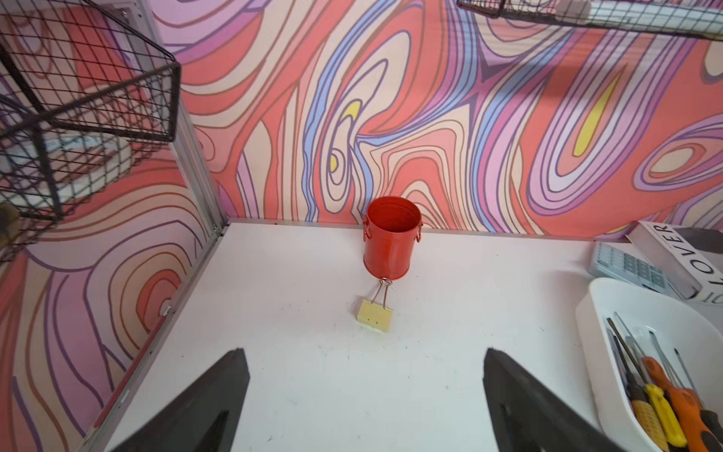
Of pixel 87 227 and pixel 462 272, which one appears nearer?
pixel 87 227

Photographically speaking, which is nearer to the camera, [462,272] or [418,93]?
[418,93]

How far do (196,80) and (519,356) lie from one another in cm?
66.0

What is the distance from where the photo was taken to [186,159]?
47.1 cm

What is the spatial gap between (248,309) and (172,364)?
4.42 inches

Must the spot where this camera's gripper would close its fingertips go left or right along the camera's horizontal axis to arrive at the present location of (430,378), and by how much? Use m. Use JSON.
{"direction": "right", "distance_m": 0.097}

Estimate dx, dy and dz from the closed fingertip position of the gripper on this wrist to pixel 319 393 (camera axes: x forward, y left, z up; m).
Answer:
(0.240, 0.056, -0.161)

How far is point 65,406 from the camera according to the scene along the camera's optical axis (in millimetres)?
305

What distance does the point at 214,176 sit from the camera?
0.526 metres

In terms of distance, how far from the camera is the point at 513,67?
16.49 inches

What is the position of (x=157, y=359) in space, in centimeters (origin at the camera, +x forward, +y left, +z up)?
(35.1, 28.5, -17.8)

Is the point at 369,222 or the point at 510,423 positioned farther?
the point at 369,222

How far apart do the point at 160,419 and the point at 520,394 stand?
0.324 feet

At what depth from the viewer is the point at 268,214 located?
0.579 m

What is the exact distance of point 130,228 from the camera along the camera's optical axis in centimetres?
37.6

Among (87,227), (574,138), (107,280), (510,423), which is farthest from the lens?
(574,138)

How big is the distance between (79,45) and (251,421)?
1.597ft

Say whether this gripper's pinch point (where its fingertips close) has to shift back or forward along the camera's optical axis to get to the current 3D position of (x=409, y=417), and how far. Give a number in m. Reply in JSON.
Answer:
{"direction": "forward", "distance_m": 0.225}

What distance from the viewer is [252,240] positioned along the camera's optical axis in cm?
52.2

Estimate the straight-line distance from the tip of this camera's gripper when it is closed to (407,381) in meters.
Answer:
0.305

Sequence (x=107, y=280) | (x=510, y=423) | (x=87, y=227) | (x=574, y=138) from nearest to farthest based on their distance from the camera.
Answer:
(x=510, y=423) < (x=87, y=227) < (x=107, y=280) < (x=574, y=138)

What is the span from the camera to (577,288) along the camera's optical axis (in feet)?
1.570

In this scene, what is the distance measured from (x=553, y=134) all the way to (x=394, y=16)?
1.180 ft

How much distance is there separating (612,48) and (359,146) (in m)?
0.430

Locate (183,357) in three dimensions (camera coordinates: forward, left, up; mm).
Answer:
(356, 251, -178)

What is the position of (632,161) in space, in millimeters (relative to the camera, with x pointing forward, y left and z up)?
(509, -546, 116)

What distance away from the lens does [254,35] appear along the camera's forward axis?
0.386 metres
